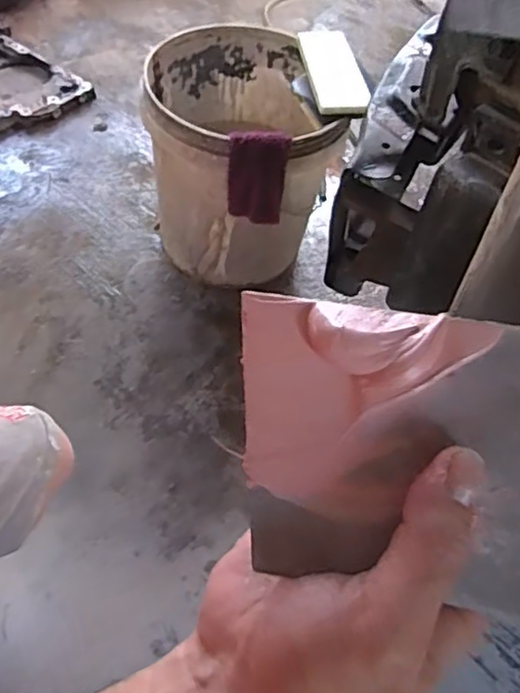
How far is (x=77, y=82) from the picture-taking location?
4.559 ft

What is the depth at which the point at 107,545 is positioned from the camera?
2.713 ft

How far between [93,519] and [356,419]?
701mm

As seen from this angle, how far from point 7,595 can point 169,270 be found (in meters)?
0.57

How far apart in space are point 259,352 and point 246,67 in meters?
0.96

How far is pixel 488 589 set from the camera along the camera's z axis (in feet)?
0.72

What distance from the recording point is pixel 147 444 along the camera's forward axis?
35.90 inches

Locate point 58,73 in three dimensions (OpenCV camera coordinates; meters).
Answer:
(-0.464, -0.627, 1.401)

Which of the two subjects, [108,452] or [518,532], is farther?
[108,452]

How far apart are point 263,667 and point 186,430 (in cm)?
73.4

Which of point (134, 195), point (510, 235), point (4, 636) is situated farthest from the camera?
point (134, 195)

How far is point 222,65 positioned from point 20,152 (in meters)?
0.48

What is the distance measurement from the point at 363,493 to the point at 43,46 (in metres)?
1.65

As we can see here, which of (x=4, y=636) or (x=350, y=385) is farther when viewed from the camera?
(x=4, y=636)

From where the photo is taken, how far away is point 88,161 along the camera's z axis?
126.1 cm

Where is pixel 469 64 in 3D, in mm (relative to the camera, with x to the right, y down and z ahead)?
(130, -177, 391)

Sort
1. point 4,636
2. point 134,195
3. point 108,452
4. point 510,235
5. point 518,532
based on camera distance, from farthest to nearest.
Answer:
point 134,195 > point 108,452 > point 4,636 > point 510,235 > point 518,532

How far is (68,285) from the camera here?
3.496ft

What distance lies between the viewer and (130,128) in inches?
52.90

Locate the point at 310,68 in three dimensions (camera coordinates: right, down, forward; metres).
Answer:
(0.079, -0.451, 1.001)

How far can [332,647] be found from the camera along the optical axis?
19.5 centimetres

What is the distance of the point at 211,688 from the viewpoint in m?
0.22
